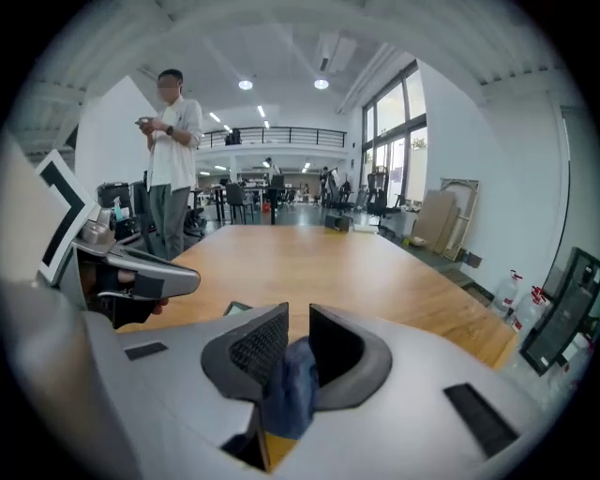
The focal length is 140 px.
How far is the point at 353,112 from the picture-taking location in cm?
451.4

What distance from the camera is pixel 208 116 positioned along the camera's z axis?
4.444 meters

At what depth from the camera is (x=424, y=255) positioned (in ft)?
5.597

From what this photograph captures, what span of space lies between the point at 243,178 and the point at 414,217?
6114 mm

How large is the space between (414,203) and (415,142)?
1.553m

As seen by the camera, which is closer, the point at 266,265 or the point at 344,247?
the point at 266,265

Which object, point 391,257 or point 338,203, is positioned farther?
point 338,203

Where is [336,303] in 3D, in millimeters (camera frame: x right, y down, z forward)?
(83, 155, 305)

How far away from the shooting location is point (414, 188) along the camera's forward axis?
2732 millimetres

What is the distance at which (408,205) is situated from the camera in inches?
115.33

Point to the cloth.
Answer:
(290, 395)

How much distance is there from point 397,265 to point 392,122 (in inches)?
192.56

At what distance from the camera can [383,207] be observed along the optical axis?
2190mm

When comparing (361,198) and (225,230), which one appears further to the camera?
(361,198)

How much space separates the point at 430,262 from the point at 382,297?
1.963 metres

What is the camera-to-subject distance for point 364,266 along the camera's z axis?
468mm

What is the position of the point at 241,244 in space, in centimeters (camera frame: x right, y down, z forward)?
(-26.9, 3.6, 62.0)

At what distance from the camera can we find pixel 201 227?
2546mm
